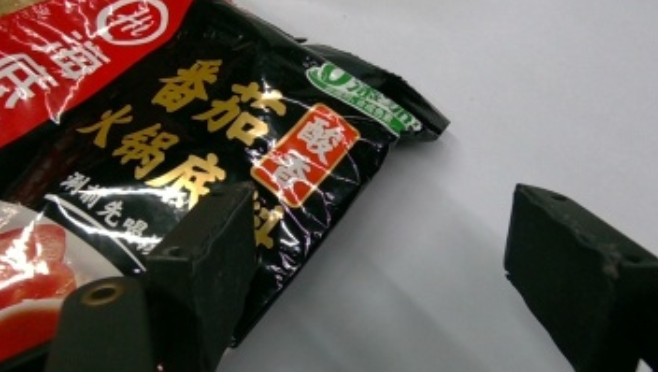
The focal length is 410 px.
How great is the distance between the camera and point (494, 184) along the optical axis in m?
0.159

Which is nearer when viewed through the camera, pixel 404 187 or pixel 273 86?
pixel 273 86

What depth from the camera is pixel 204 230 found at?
7.0 cm

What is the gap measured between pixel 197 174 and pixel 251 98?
0.030m

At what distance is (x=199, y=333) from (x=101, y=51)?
0.423 ft

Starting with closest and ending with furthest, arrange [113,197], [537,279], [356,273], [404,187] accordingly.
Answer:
[537,279]
[113,197]
[356,273]
[404,187]

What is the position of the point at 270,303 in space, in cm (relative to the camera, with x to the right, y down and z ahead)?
(-1.4, 2.8, 9.8)

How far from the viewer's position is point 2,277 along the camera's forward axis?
10.1 centimetres

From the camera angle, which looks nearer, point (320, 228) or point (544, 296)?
point (544, 296)

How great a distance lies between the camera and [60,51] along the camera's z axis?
0.476 feet

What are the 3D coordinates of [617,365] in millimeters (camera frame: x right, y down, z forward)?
(50, 31, 69)

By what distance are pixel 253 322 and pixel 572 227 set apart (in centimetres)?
6.6

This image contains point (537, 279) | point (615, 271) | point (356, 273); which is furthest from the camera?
point (356, 273)

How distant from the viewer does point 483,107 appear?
0.183 m

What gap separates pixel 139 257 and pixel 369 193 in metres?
0.080

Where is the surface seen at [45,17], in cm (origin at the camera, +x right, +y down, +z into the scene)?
(-10.4, -6.2, 15.0)

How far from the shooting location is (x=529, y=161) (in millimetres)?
167

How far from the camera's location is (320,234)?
0.372ft

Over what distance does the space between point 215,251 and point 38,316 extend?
2.34 inches

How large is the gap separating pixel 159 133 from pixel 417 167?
9.4 cm

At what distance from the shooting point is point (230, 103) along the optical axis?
125mm

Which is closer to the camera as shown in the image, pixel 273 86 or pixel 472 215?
pixel 273 86

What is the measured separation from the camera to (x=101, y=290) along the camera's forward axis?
0.213ft
